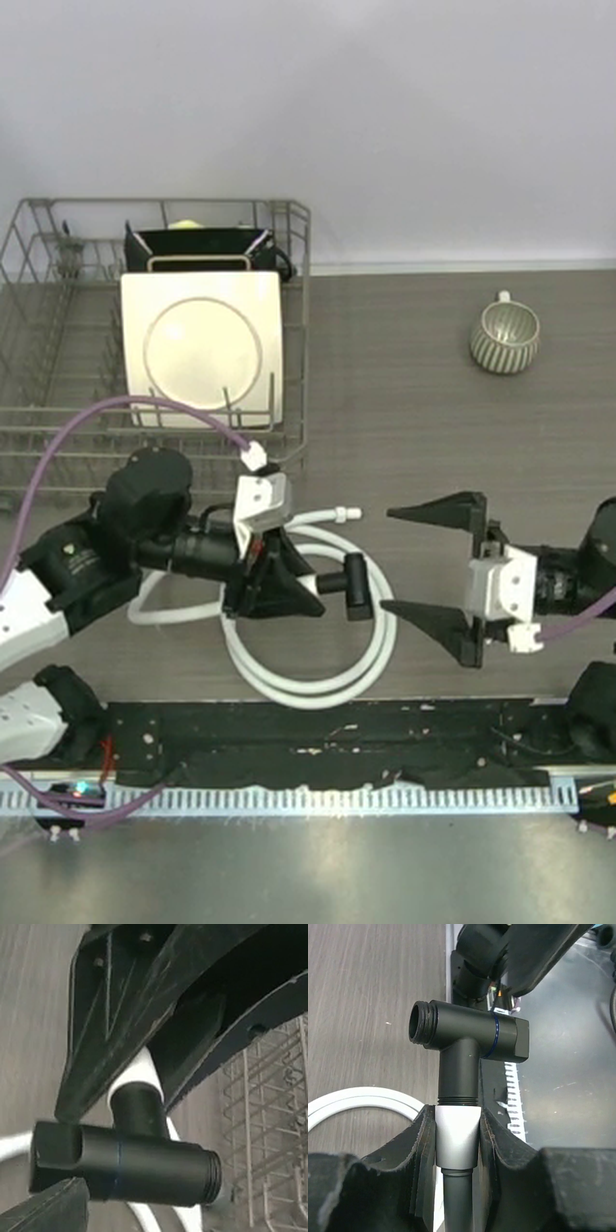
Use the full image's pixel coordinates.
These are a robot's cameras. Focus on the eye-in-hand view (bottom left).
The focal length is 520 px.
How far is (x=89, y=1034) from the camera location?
22.8 cm

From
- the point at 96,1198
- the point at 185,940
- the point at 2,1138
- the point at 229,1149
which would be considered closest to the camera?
the point at 96,1198

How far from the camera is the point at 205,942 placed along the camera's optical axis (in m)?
0.190

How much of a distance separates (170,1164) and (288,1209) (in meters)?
0.433

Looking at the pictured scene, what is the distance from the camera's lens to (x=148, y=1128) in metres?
0.188

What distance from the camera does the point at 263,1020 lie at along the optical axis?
0.216 metres

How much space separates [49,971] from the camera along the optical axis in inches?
22.98

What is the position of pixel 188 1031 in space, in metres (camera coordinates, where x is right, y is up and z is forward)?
(0.015, 0.020, 0.229)

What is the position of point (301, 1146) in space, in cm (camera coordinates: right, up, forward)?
(17.4, -8.0, 58.9)

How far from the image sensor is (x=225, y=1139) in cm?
56.9

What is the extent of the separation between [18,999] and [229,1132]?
0.256 m

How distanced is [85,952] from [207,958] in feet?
0.216

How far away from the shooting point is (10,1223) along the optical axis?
11.3cm

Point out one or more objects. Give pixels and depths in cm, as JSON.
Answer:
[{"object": "fitting", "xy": [125, 1161], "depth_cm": 16.6}]

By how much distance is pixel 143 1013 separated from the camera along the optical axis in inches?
7.94

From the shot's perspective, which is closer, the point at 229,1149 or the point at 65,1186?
the point at 65,1186

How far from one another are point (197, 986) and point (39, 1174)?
11.6 cm

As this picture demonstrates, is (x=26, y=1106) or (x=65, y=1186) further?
(x=26, y=1106)
